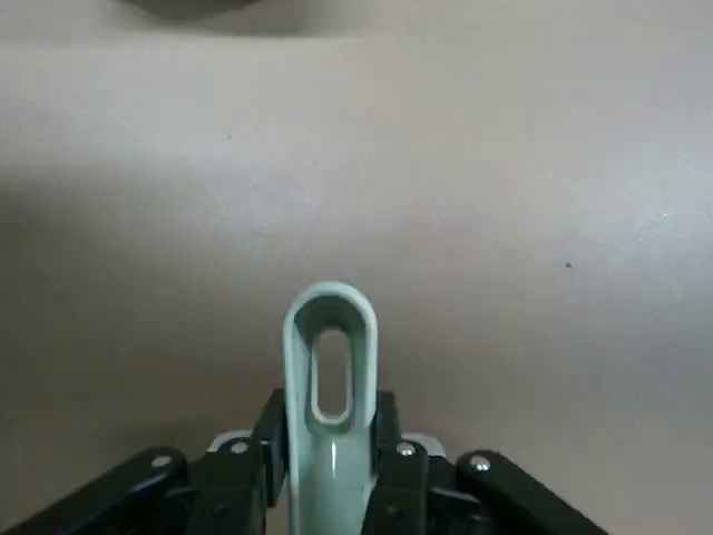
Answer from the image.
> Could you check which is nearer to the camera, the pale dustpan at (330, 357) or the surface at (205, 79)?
The pale dustpan at (330, 357)
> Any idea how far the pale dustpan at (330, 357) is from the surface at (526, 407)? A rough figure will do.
12cm
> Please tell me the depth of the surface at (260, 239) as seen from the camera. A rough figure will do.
27cm
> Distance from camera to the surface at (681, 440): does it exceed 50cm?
No
